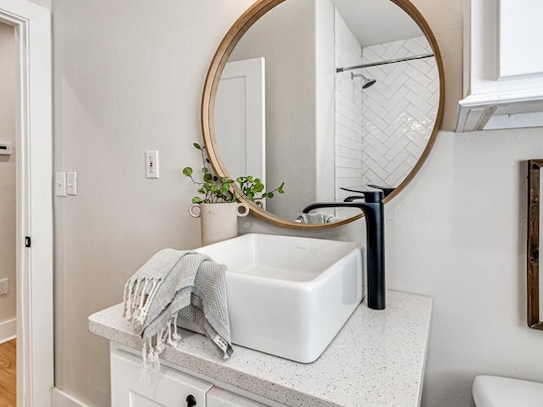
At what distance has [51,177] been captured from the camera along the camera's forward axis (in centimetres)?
174

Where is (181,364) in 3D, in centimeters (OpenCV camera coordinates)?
(-17, 31, 68)

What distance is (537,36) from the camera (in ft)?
1.60

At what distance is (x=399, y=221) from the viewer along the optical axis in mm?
931

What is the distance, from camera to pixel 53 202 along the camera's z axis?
1.75 meters

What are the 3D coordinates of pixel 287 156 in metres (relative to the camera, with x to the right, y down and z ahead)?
(0.05, -0.15, 1.10)

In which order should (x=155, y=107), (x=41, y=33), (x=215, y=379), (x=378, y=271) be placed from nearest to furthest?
(x=215, y=379)
(x=378, y=271)
(x=155, y=107)
(x=41, y=33)

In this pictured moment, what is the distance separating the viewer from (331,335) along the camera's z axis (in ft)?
2.22

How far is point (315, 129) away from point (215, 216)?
0.41 metres

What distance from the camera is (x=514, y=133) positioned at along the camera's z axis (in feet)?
2.55

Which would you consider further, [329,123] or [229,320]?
[329,123]

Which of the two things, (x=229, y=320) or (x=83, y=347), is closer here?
(x=229, y=320)

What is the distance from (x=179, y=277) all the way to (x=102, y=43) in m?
1.35

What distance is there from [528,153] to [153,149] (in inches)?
48.5

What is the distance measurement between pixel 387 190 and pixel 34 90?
1689 mm

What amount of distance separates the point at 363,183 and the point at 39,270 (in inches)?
63.7

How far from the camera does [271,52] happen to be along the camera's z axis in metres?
1.11

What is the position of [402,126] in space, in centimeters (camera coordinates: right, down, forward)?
(36, -21, 91)

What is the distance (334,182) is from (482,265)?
1.44ft

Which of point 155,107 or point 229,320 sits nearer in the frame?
point 229,320

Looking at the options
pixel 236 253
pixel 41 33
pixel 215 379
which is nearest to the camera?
pixel 215 379

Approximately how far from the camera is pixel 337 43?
39.4 inches

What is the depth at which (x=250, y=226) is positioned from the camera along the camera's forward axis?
1.18 meters
